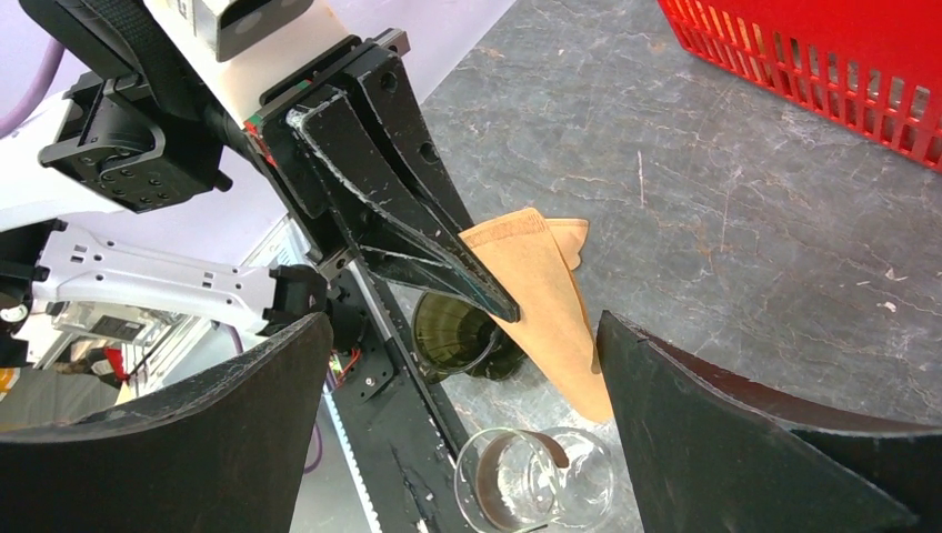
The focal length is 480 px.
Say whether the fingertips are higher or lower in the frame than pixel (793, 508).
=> In the frame, the fingertips appear higher than pixel (793, 508).
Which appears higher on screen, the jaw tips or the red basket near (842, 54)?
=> In the 2D image, the red basket near (842, 54) appears higher than the jaw tips.
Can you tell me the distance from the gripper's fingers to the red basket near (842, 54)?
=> That's about 34.9 cm.
